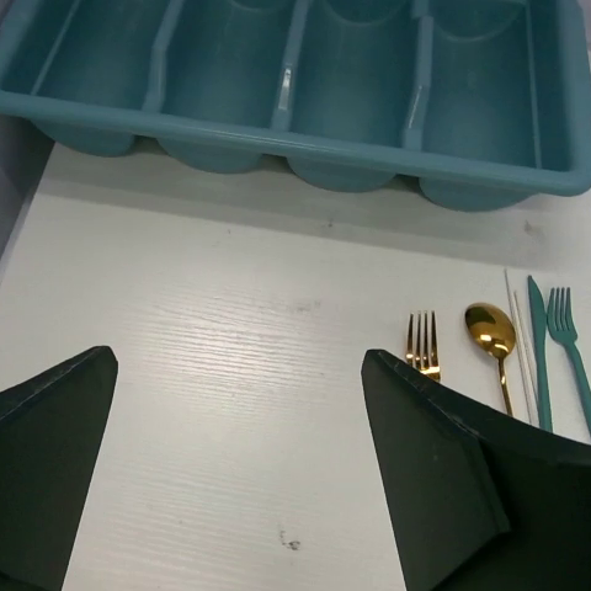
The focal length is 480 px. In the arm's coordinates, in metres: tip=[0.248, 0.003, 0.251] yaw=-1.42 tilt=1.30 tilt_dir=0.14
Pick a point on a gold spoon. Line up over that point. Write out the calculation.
Gold spoon: at (489, 325)
Going straight down, the gripper lands at: (245, 453)
Error right in the image ≈ 0.204 m
Error up in the image ≈ 0.103 m
Image right, in the arm's axes = (cos(yaw), sin(yaw)) = (cos(-1.42), sin(-1.42)) = (0.150, -0.989)
Image up, in the arm's axes = (-sin(yaw), cos(yaw)) = (0.989, 0.150)
Move = error right × image right + error up × image up = 0.204 × (0.150, -0.989) + 0.103 × (0.989, 0.150) = (0.132, -0.186) m
Target = tip + move = (0.248, 0.003) + (0.132, -0.186) = (0.380, -0.183) m
Distance to move = √(0.132² + (-0.186)²) = 0.228 m
Lined up to begin with (within 0.02 m)? 0.228 ≥ 0.02, so no
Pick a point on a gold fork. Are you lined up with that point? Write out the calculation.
Gold fork: at (424, 353)
Going straight down, the gripper lands at: (245, 453)
Error right in the image ≈ 0.148 m
Error up in the image ≈ 0.080 m
Image right, in the arm's axes = (cos(yaw), sin(yaw)) = (cos(-1.42), sin(-1.42)) = (0.150, -0.989)
Image up, in the arm's axes = (-sin(yaw), cos(yaw)) = (0.989, 0.150)
Move = error right × image right + error up × image up = 0.148 × (0.150, -0.989) + 0.080 × (0.989, 0.150) = (0.101, -0.134) m
Target = tip + move = (0.248, 0.003) + (0.101, -0.134) = (0.349, -0.131) m
Distance to move = √(0.101² + (-0.134)²) = 0.168 m
Lined up (within 0.02 m)? 0.168 ≥ 0.02, so no
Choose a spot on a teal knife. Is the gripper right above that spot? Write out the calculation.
Teal knife: at (536, 298)
Going straight down, the gripper lands at: (245, 453)
Error right in the image ≈ 0.254 m
Error up in the image ≈ 0.130 m
Image right, in the arm's axes = (cos(yaw), sin(yaw)) = (cos(-1.42), sin(-1.42)) = (0.150, -0.989)
Image up, in the arm's axes = (-sin(yaw), cos(yaw)) = (0.989, 0.150)
Move = error right × image right + error up × image up = 0.254 × (0.150, -0.989) + 0.130 × (0.989, 0.150) = (0.167, -0.232) m
Target = tip + move = (0.248, 0.003) + (0.167, -0.232) = (0.415, -0.229) m
Distance to move = √(0.167² + (-0.232)²) = 0.286 m
Lined up (within 0.02 m)? 0.286 ≥ 0.02, so no
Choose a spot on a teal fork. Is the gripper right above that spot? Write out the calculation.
Teal fork: at (563, 333)
Going straight down, the gripper lands at: (245, 453)
Error right in the image ≈ 0.271 m
Error up in the image ≈ 0.098 m
Image right, in the arm's axes = (cos(yaw), sin(yaw)) = (cos(-1.42), sin(-1.42)) = (0.150, -0.989)
Image up, in the arm's axes = (-sin(yaw), cos(yaw)) = (0.989, 0.150)
Move = error right × image right + error up × image up = 0.271 × (0.150, -0.989) + 0.098 × (0.989, 0.150) = (0.138, -0.253) m
Target = tip + move = (0.248, 0.003) + (0.138, -0.253) = (0.386, -0.250) m
Distance to move = √(0.138² + (-0.253)²) = 0.288 m
Lined up (within 0.02 m)? 0.288 ≥ 0.02, so no
